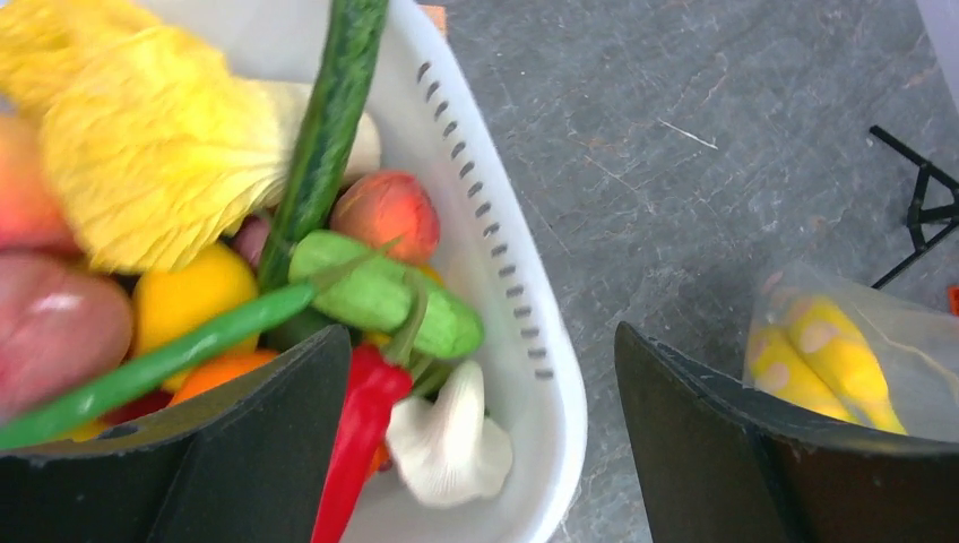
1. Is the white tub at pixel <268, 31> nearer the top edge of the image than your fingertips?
Yes.
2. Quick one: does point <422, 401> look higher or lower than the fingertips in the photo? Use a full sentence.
In the photo, point <422, 401> appears lower than the fingertips.
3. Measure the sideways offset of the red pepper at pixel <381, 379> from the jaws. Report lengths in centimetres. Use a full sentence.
Measured left/right from the fingertips, the red pepper at pixel <381, 379> sits 5.4 cm to the left.
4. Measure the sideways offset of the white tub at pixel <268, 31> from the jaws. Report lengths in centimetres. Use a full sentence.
Measured left/right from the fingertips, the white tub at pixel <268, 31> sits 12.0 cm to the left.
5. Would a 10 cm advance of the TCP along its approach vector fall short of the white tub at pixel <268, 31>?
yes
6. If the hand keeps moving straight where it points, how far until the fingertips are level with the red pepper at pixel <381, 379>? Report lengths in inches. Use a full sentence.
The approach depth from the fingertips to the red pepper at pixel <381, 379> is about 1.6 in.
